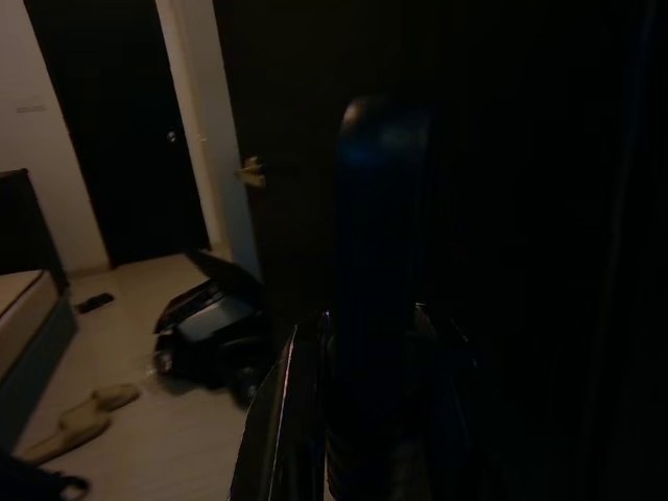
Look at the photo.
Question: distance camera the spot at pixel [341, 446]
Answer: Approx. 8.1 cm.

Question: distance camera the spot at pixel [259, 449]
Answer: Approx. 6.4 cm.

Question: distance camera the spot at pixel [308, 374]
Answer: Approx. 7.0 cm.

Question: distance camera the spot at pixel [362, 151]
Answer: Approx. 6.5 cm.

Question: distance camera the spot at pixel [434, 339]
Answer: Approx. 7.4 cm.

